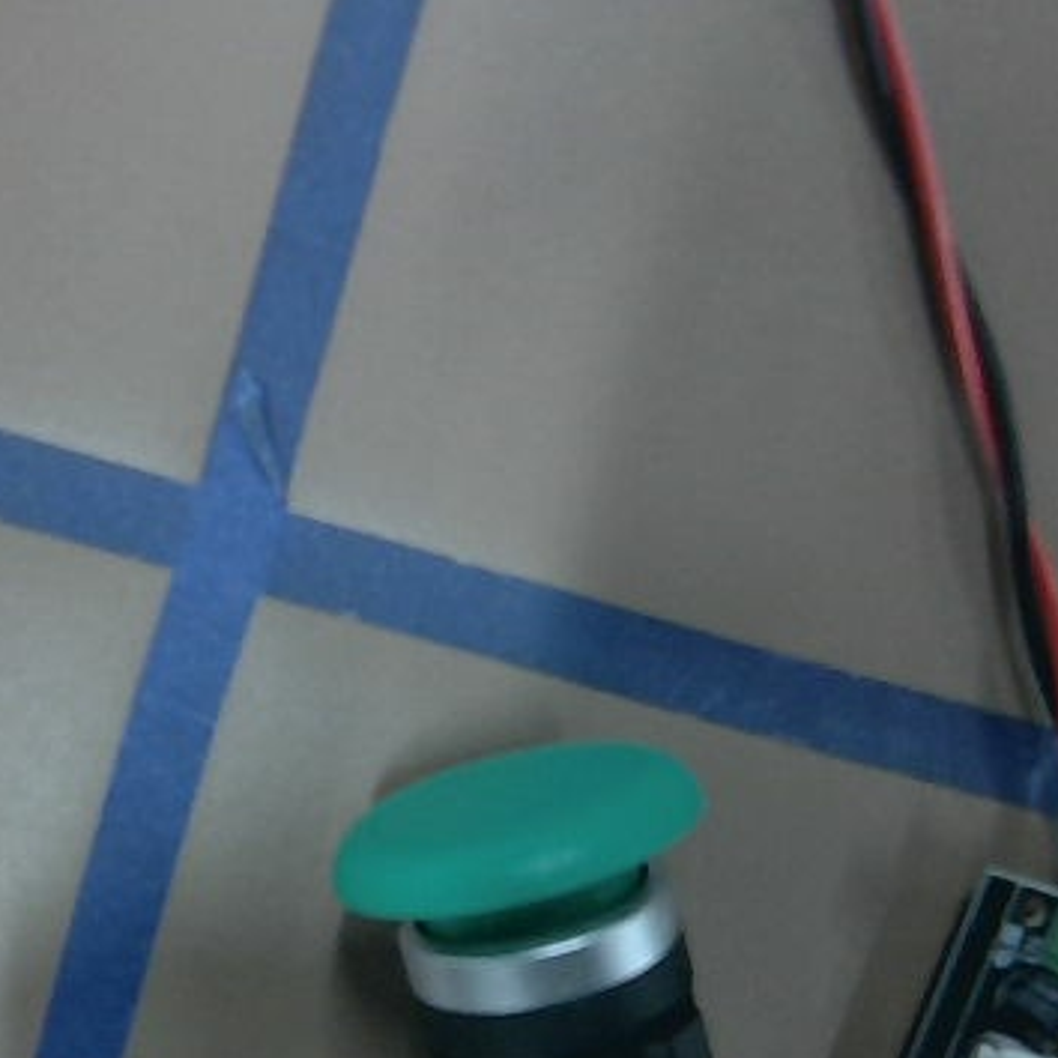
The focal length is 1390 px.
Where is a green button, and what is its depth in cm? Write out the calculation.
Pixel: (524, 829)
Edges: (336, 871), (697, 789)
Apparent size = √((697 - 336)² + (871 - 789)²) = 370 px
Actual size ≈ 3.7 cm
Distance from the camera = focal length · actual size / apparent size = 1390 · 3.7 / 370 = 13.9 cm
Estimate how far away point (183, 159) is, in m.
0.154
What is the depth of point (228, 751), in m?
0.161
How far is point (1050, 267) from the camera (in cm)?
15.8
